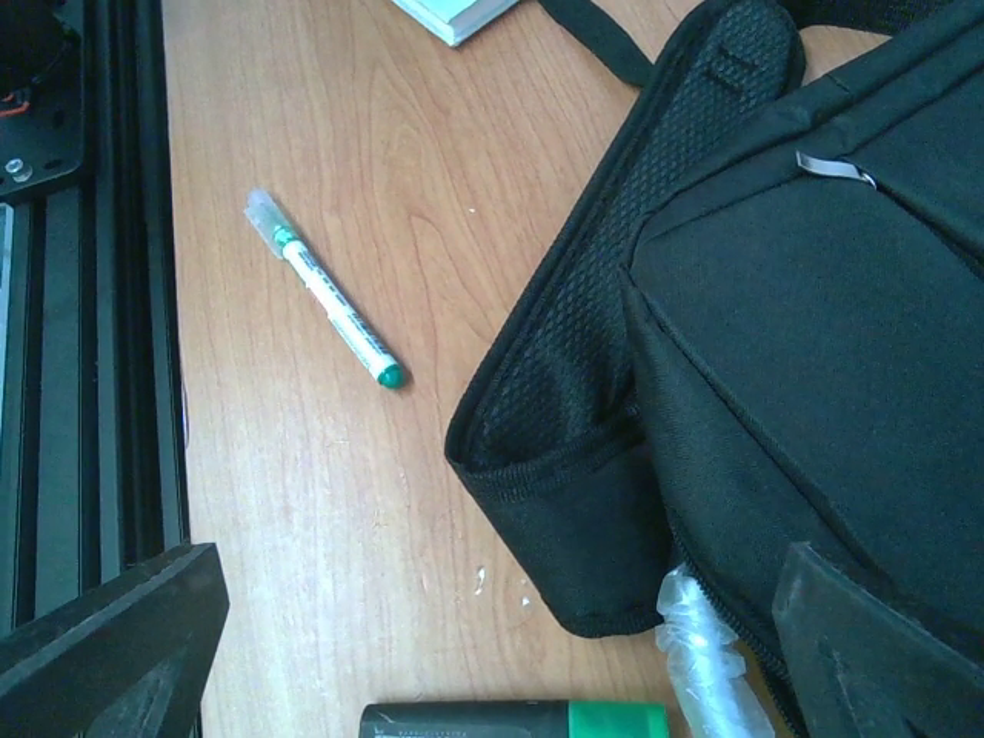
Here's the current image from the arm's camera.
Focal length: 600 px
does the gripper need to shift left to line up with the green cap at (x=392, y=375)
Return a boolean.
True

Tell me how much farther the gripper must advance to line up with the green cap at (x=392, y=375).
Around 16.3 cm

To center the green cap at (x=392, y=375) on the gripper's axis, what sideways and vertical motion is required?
Left by 4.7 cm, then down by 4.5 cm

